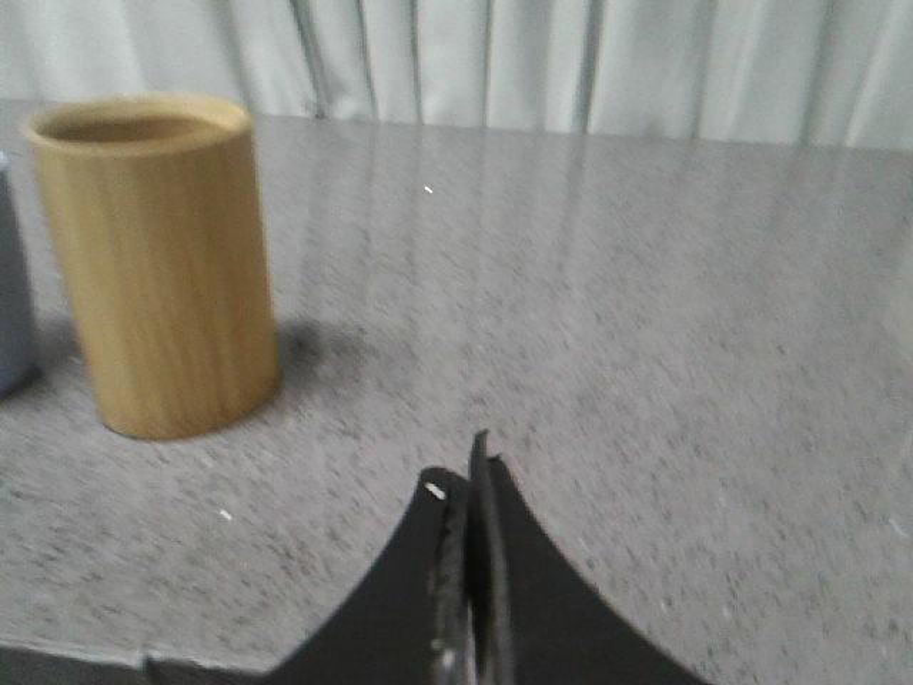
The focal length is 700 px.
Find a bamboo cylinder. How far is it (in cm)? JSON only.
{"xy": [147, 179], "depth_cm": 24.6}
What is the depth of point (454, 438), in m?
0.30
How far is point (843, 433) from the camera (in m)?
0.31
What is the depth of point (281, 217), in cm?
52.4
